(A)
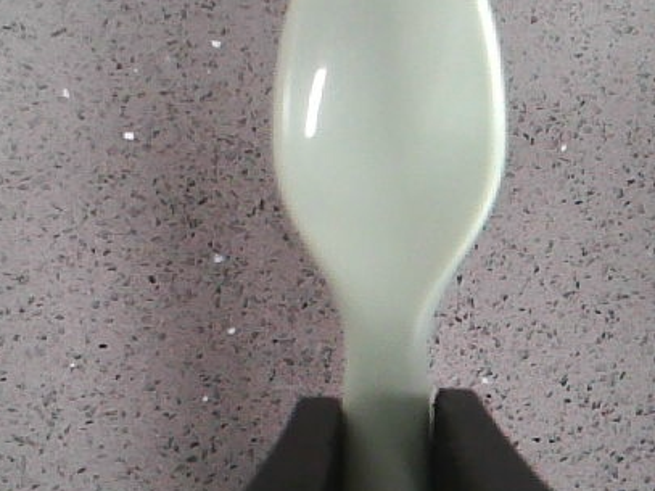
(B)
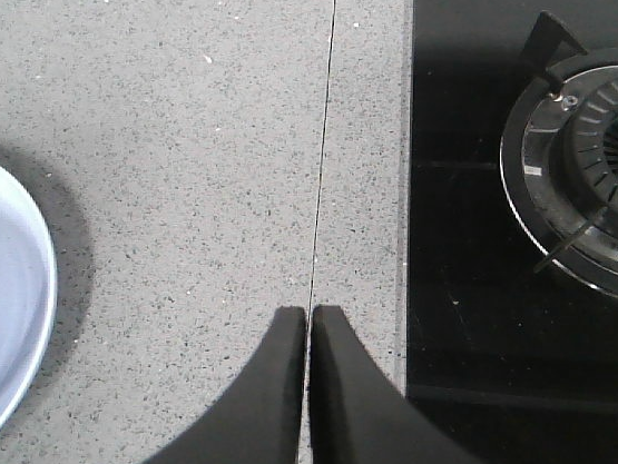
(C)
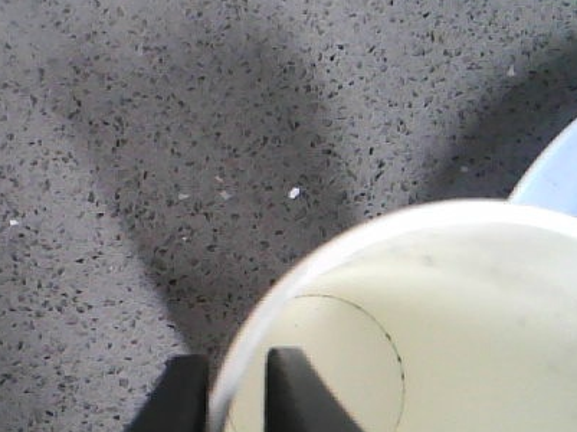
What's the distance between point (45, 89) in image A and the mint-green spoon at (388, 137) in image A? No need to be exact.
Roughly 19 centimetres in a straight line.
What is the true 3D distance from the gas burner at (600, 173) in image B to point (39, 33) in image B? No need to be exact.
Roughly 42 centimetres.
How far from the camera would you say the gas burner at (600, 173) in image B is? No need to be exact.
Its depth is about 32 centimetres.
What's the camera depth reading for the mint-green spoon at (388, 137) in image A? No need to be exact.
I'd say 12 centimetres.
